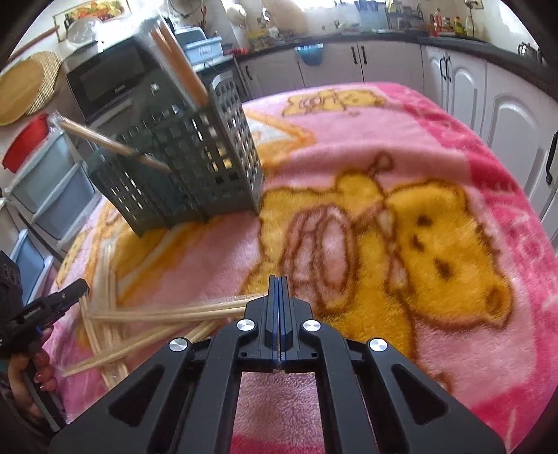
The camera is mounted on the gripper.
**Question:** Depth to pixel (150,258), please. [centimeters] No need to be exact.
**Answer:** About 20 centimeters from the camera.

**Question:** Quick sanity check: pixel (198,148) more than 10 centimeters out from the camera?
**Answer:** yes

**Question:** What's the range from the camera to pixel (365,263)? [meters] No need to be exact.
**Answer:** It's about 0.14 meters away.

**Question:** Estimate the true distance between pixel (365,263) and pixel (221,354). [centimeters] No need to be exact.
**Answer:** Looks like 11 centimeters.

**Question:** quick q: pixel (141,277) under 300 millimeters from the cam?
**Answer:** yes

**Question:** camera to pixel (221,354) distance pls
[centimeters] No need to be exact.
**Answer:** About 6 centimeters from the camera.

